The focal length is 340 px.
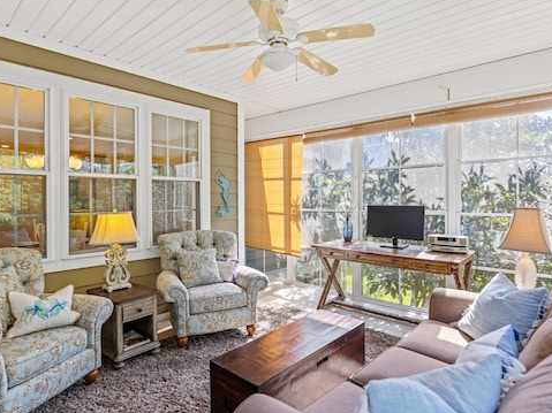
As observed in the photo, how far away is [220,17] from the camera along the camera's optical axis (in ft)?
7.97

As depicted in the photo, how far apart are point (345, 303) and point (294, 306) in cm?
65

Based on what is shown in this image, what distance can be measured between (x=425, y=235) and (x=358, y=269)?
3.13ft

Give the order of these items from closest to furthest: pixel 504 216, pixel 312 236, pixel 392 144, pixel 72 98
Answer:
pixel 72 98, pixel 504 216, pixel 392 144, pixel 312 236

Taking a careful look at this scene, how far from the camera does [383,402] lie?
0.92 metres

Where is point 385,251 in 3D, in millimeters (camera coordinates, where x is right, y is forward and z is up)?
(1127, 3653, -466)

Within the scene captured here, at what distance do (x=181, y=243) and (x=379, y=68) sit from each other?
9.01 ft

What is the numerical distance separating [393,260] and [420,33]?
6.70 feet

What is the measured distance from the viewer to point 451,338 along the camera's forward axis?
2.27 metres

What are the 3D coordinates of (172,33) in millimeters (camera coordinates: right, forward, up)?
(-846, 2682, 1402)

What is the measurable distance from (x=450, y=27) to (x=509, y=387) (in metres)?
2.58

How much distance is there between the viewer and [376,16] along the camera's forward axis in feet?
8.16

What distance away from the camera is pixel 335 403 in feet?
5.15

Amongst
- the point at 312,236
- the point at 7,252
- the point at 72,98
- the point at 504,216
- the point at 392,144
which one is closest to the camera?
the point at 7,252

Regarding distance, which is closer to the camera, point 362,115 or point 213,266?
point 213,266

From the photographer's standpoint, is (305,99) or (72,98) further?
(305,99)

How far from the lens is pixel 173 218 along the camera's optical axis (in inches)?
153

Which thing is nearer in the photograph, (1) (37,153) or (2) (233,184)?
(1) (37,153)

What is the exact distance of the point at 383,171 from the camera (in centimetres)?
432

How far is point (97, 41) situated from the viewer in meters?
2.81

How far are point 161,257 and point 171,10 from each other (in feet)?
7.48

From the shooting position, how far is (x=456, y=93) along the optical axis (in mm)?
3658

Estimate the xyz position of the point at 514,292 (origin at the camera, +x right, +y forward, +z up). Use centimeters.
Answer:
(136, 208, -50)
